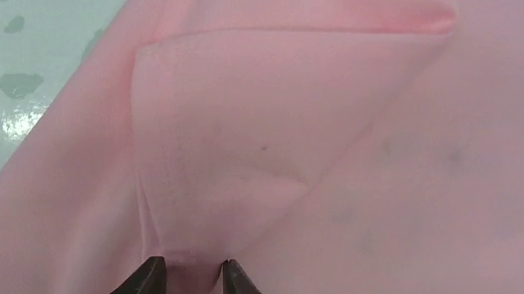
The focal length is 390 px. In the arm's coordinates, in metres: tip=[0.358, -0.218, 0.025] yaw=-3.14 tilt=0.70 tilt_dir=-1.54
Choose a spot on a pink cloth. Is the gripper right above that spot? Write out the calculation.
Pink cloth: at (312, 121)
Going straight down, the gripper lands at: (193, 263)
Gap right in the image ≈ 0.044 m
Gap up in the image ≈ 0.055 m
Image right, in the arm's axes = (cos(yaw), sin(yaw)) = (cos(-3.14), sin(-3.14)) = (-1.000, -0.002)
Image up, in the arm's axes = (-sin(yaw), cos(yaw)) = (0.002, -1.000)
Move = gap right × image right + gap up × image up = 0.044 × (-1.000, -0.002) + 0.055 × (0.002, -1.000) = (-0.044, -0.055) m
Goal = tip + move = (0.358, -0.218) + (-0.044, -0.055) = (0.314, -0.273) m
Length of the move = √((-0.044)² + (-0.055)²) = 0.070 m
Lined up (within 0.02 m)? 0.070 ≥ 0.02, so no
